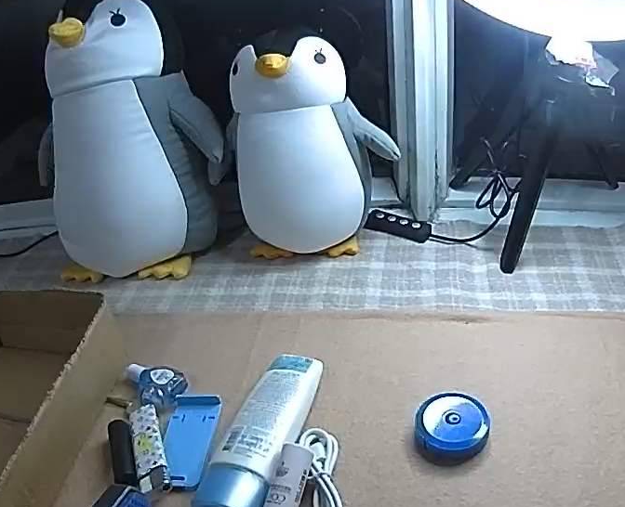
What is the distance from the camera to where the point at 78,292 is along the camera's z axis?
444 millimetres

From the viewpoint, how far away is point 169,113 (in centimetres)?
52.0

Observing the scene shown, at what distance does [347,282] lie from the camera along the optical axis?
0.521 metres

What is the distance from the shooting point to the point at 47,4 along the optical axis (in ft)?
1.875

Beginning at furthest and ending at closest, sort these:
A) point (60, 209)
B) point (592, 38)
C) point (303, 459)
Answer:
point (60, 209) → point (592, 38) → point (303, 459)

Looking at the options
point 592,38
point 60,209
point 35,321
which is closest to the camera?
point 592,38

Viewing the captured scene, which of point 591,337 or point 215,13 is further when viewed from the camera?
point 215,13

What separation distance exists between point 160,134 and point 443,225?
11.61 inches

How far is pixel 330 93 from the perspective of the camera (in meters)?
0.488

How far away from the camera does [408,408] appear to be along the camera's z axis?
386 millimetres

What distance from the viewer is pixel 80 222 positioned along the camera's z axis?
54.1 centimetres

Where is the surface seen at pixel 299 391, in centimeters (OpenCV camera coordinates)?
(-0.9, 9.3, 38.3)

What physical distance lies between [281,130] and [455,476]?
1.040ft

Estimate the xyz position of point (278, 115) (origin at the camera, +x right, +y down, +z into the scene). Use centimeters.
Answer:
(-3.1, -12.0, 49.1)

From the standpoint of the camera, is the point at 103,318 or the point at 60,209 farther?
the point at 60,209

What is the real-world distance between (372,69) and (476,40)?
11.2cm

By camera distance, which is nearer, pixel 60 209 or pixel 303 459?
pixel 303 459

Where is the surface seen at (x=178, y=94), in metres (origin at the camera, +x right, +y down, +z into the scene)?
(-0.130, -0.152, 0.524)

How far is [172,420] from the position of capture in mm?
399

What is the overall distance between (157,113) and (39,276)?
0.816 feet

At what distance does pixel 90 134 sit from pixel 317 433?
0.342 m

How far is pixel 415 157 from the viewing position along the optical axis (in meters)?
0.560

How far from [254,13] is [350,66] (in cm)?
11.4
